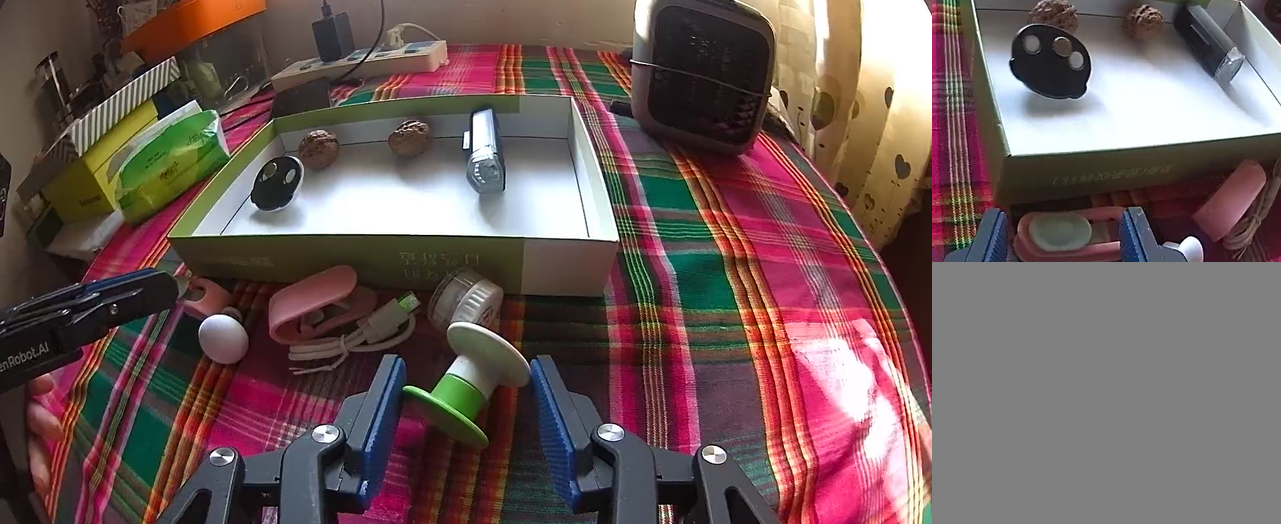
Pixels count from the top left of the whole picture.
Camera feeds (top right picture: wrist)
A gripper closing on the black oval disc located at [1051, 60] needs an opening of about 4.4 cm.
